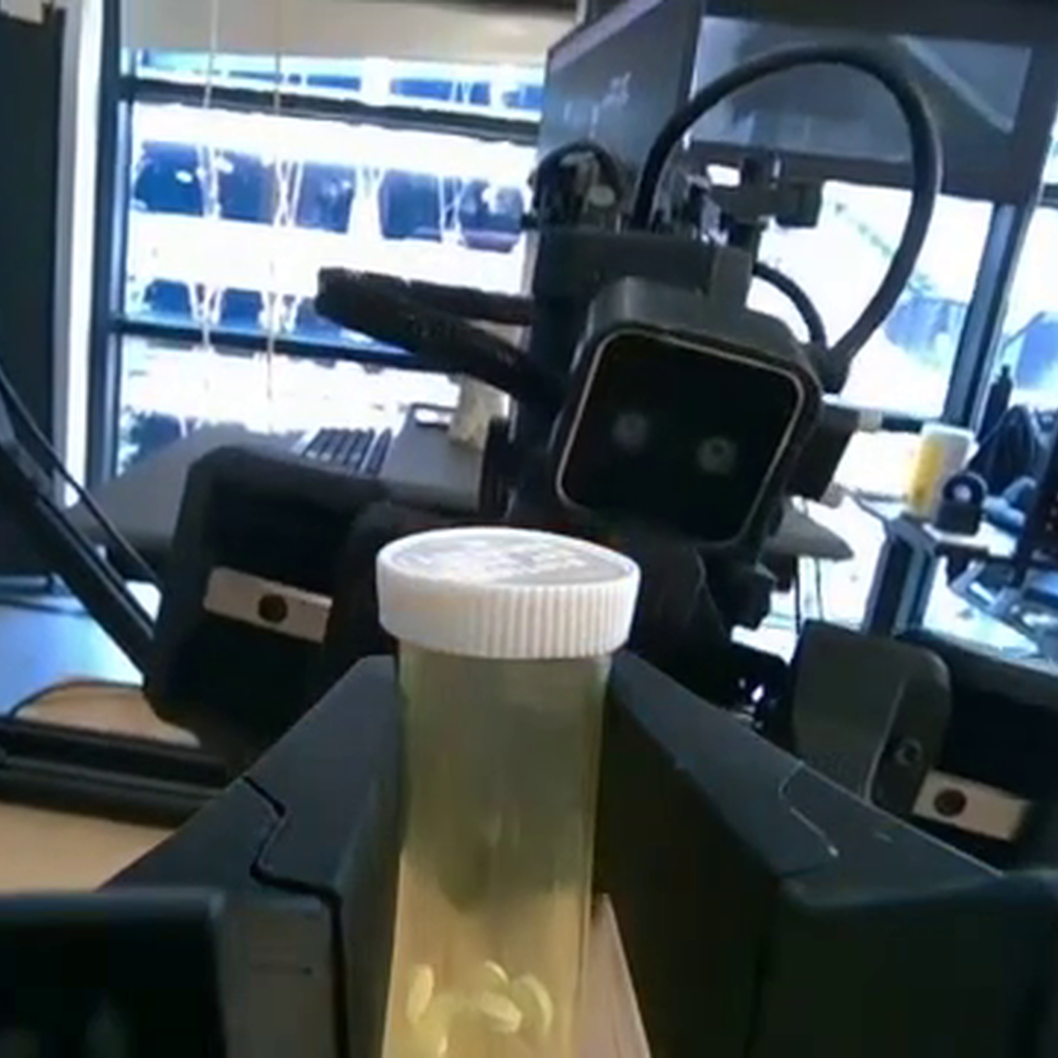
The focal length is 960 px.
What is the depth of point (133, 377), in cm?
356.3
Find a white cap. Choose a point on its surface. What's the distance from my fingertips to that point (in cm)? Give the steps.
Where the fingertips would meet: at (504, 692), depth ≈ 10.9 cm
White cap: at (492, 592), depth ≈ 9.2 cm
Ahead = object depth - fingertip depth = 9.2 - 10.9 = -1.7 cm
Right of the fingertips ≈ -0.3 cm
Down from the fingertips ≈ -1.3 cm
Straight-line distance = √(ahead² + right² + down²) = √((-1.7)² + (-0.3)² + (-1.3)²) = 2.2 cm
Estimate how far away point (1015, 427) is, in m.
2.110
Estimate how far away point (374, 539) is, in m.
0.183
